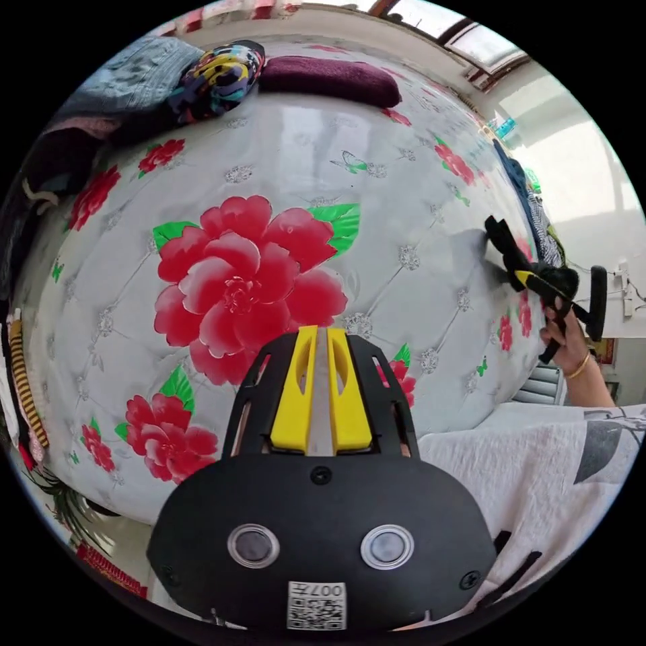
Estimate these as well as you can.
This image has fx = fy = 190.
[request] What's the camera's distance to the point at (469, 274)?
Options: 0.274 m | 0.600 m | 0.057 m | 0.125 m
[reply] 0.274 m
[request] How far into the scene is the point at (307, 253), counting from the camera?
Options: 0.202 m | 0.108 m
[reply] 0.202 m
[request] Estimate the distance from the camera to the point at (263, 227).
Options: 0.098 m | 0.191 m
[reply] 0.191 m
[request] How far back from the lens is the point at (379, 270)?
Options: 1.304 m | 0.724 m | 0.223 m | 0.402 m
[reply] 0.223 m
[request] Please report the distance between the lens and the point at (311, 260).
Options: 0.060 m | 0.370 m | 0.111 m | 0.202 m
[reply] 0.202 m
[request] Report the point-to-point distance between the point at (263, 227) and the point at (469, 274).
Options: 0.340 m | 0.163 m
[reply] 0.340 m
[request] Quick one: depth of the point at (177, 419)?
Options: 0.271 m | 0.161 m
[reply] 0.161 m
